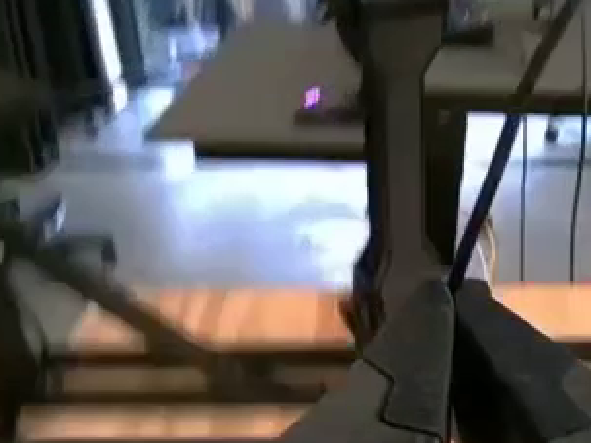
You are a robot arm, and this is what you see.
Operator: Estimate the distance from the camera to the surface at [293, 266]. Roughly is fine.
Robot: approx. 7 feet
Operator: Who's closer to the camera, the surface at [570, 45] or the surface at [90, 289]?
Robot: the surface at [90, 289]
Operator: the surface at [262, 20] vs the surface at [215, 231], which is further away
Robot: the surface at [215, 231]
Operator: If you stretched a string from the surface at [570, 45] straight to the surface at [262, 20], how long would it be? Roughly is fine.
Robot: approx. 2 feet
